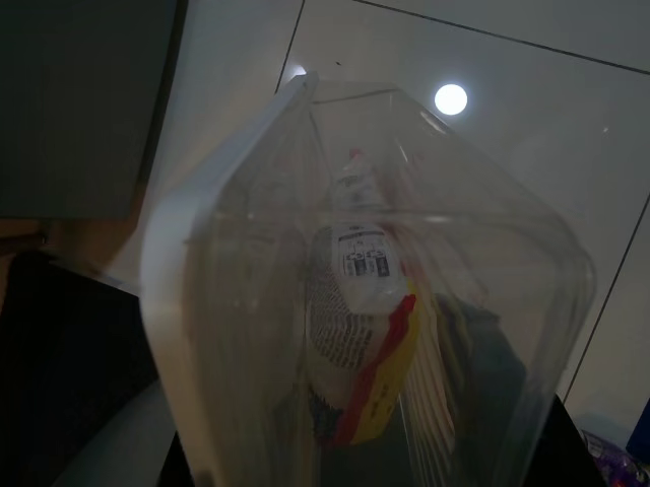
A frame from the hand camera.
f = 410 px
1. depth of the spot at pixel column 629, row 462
52.7 centimeters.
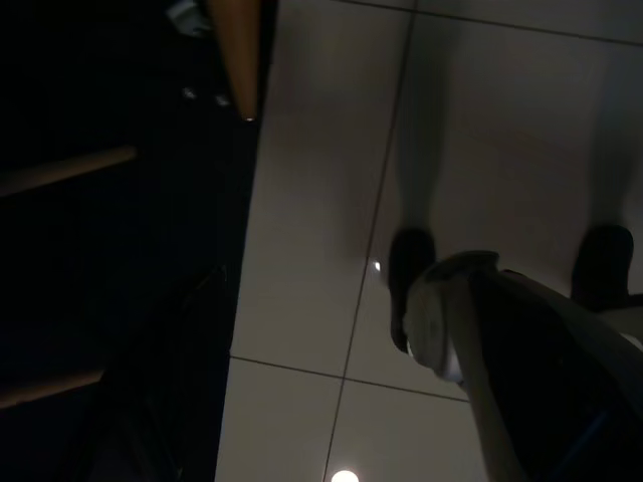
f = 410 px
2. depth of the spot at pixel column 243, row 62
43.2 centimeters.
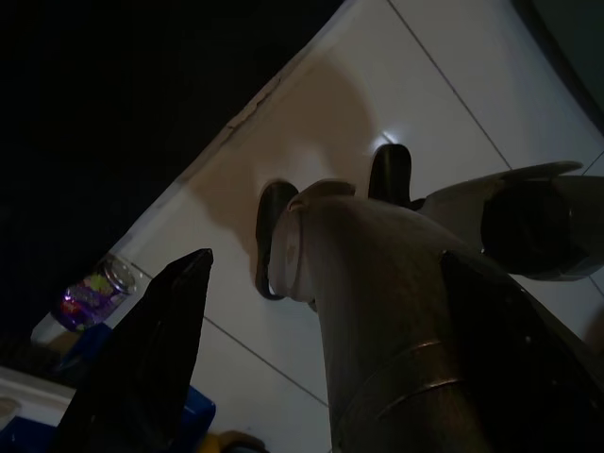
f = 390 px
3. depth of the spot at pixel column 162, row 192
57.1 centimeters.
